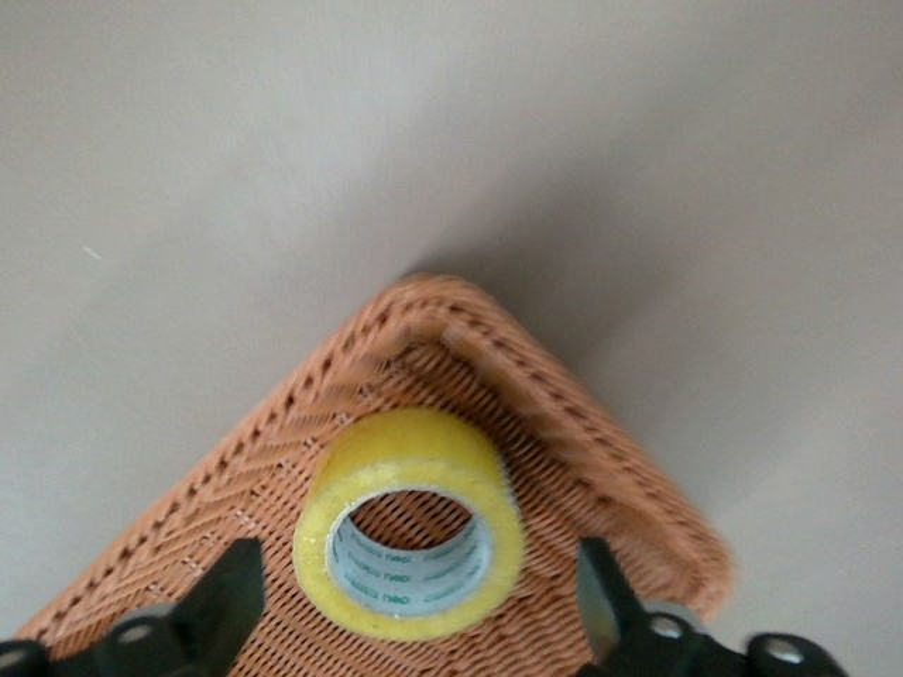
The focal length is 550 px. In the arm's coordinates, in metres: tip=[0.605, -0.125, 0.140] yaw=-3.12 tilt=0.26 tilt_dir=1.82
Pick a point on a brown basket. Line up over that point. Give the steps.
Brown basket: pixel (431, 344)
Where the gripper would land: (420, 385)
Gap right in the picture ≈ 0.005 m
Gap up in the picture ≈ 0.023 m
Picture right, in the arm's axes = (cos(yaw), sin(yaw)) = (cos(-3.12), sin(-3.12)) = (-1.000, -0.022)
Picture up, in the arm's axes = (-sin(yaw), cos(yaw)) = (0.022, -1.000)
Move = gap right × picture right + gap up × picture up = 0.005 × (-1.000, -0.022) + 0.023 × (0.022, -1.000) = (-0.004, -0.023) m
Goal = tip + move = (0.605, -0.125) + (-0.004, -0.023) = (0.601, -0.148) m
Distance to move = √((-0.004)² + (-0.023)²) = 0.023 m
Lined up before moving (within 0.02 m)? 0.023 ≥ 0.02, so no
